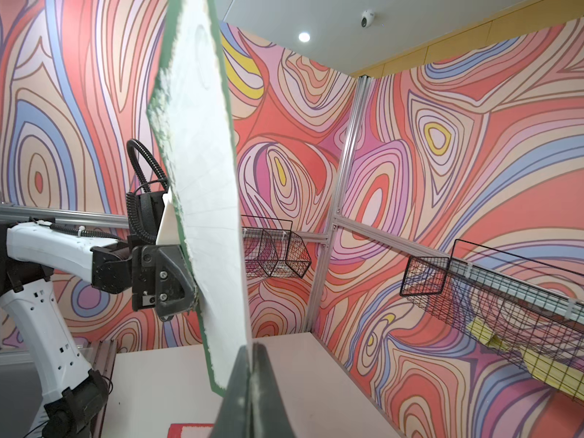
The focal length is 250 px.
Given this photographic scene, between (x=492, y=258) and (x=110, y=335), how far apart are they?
3.384 feet

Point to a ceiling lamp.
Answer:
(304, 37)

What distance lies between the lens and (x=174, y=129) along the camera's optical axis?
0.10 metres

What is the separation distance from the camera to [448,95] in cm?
71.6

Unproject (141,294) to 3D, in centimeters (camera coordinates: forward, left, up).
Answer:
(24.9, 16.7, -7.8)

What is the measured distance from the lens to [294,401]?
2.264 feet

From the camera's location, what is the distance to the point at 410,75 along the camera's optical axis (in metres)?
0.81

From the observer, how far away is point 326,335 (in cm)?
100.4

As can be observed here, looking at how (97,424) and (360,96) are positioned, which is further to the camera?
(360,96)

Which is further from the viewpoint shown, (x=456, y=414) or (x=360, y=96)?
(x=360, y=96)

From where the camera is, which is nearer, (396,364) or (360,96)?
(396,364)

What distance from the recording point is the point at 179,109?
0.10 meters

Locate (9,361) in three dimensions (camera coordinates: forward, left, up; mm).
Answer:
(520, 715, -339)

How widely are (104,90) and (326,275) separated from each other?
924 millimetres

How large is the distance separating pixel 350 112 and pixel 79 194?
2.964 ft

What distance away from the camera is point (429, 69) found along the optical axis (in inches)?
29.86

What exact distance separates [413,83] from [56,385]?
1087 millimetres

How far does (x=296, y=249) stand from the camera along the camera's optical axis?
941 mm
